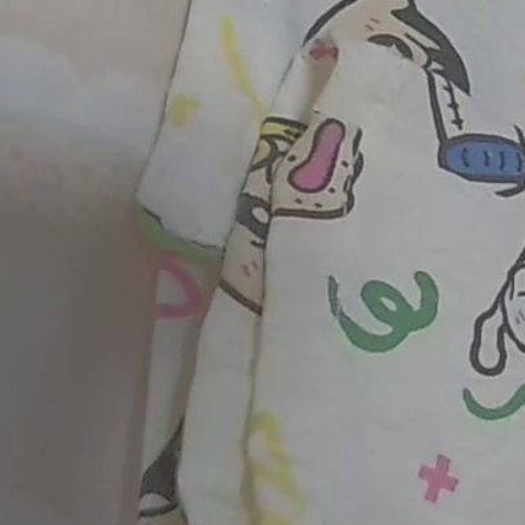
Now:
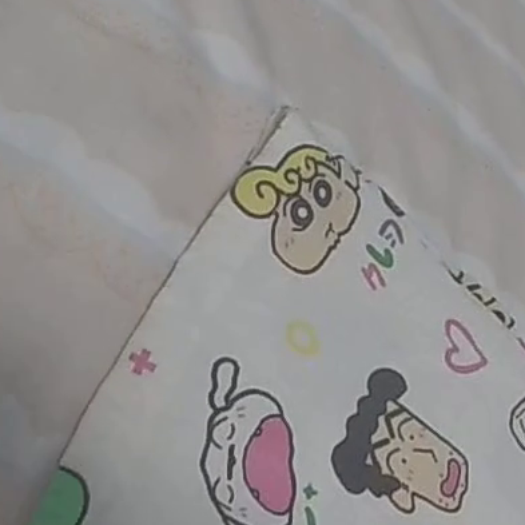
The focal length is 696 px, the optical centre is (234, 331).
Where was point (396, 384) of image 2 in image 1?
out of view
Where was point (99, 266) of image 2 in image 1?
out of view
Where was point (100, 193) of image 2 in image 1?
out of view
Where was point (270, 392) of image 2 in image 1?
out of view
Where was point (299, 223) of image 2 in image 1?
out of view
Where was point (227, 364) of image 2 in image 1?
out of view
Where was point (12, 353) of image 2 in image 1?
out of view
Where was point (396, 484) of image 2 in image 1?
out of view
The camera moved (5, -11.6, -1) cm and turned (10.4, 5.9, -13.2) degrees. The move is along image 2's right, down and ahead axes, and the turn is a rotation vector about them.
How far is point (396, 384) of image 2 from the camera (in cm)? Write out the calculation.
In image 1: out of view, so can't triangulate
Estimated depth ≈ 23.7 cm
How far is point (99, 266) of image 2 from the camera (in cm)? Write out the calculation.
In image 1: out of view, so can't triangulate
Estimated depth ≈ 19.5 cm
